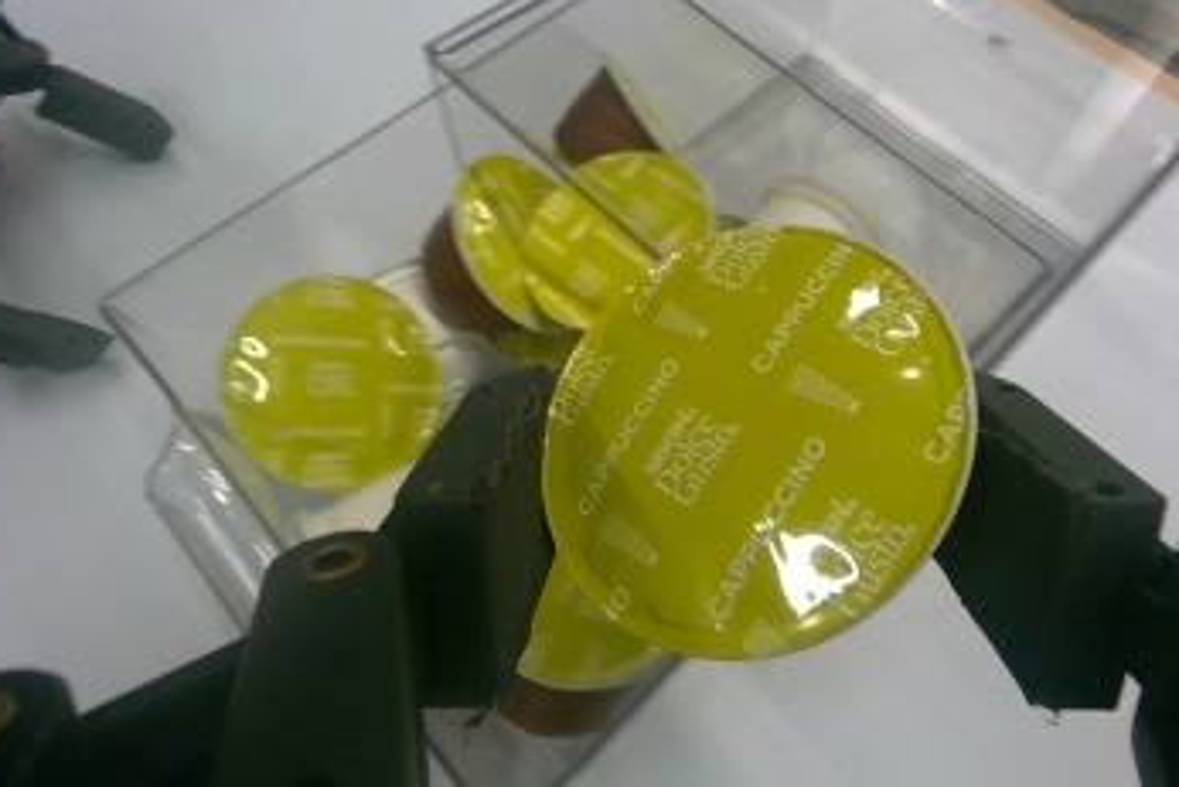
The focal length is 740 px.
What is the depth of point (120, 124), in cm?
28.6
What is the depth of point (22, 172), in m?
0.299
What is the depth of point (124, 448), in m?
0.250
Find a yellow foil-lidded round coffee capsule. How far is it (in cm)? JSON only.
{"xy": [332, 369], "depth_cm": 17.8}
